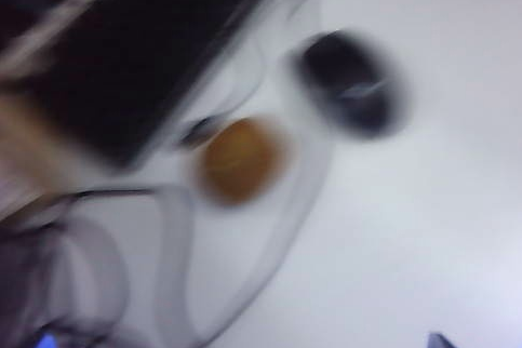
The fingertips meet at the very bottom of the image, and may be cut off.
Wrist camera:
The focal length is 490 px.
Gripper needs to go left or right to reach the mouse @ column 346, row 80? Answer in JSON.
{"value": "right"}
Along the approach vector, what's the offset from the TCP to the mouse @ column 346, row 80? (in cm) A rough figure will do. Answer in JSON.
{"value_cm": 29}
